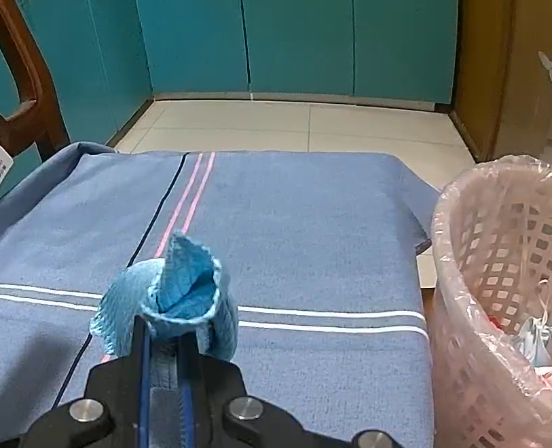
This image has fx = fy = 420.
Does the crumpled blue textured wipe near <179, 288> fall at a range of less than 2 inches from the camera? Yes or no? No
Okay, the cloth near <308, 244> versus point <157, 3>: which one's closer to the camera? cloth near <308, 244>
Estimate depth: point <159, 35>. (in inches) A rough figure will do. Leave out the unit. 59
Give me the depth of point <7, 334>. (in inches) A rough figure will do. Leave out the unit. 10
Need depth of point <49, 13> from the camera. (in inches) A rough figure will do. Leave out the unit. 36
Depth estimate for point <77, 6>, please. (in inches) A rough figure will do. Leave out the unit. 41
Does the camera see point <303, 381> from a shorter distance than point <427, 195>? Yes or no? Yes
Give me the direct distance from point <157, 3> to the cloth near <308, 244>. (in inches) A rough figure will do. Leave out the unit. 57
